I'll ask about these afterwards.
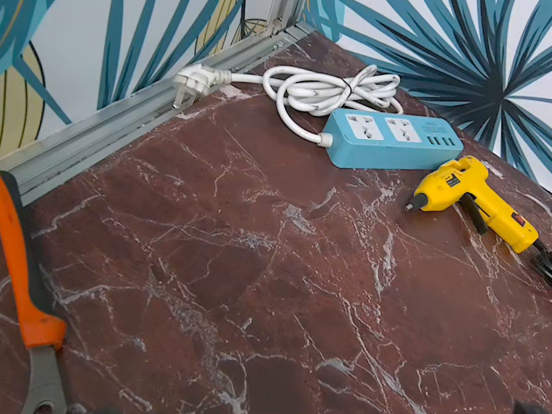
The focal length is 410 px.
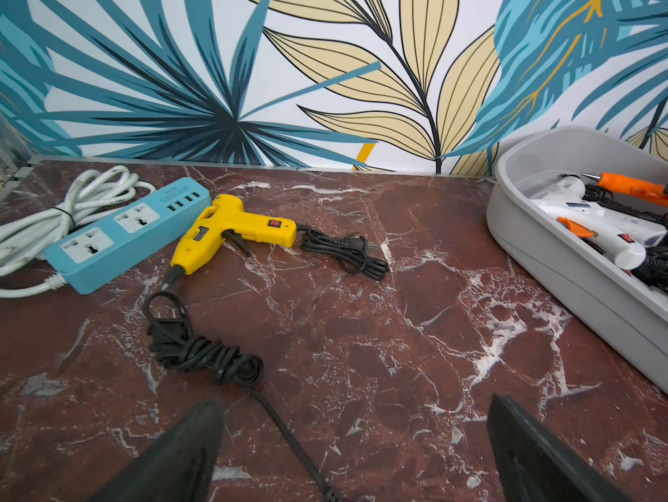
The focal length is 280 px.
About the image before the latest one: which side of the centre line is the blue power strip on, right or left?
Right

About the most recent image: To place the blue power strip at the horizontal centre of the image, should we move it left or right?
Right

